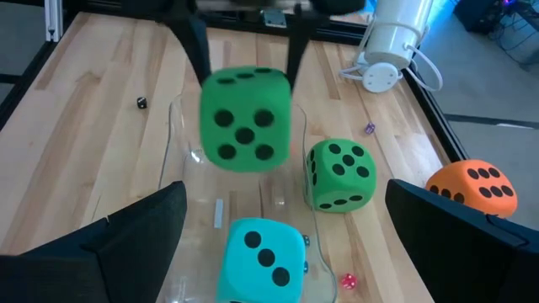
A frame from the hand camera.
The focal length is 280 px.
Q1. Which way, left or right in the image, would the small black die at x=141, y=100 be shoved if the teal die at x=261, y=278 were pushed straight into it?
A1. Left.

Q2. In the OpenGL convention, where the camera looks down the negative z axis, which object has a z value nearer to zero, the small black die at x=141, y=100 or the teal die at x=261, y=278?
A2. The teal die.

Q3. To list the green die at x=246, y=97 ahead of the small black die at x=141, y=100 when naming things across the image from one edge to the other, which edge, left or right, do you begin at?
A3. Right.

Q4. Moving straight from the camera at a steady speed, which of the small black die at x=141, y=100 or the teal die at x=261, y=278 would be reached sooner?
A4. The teal die.

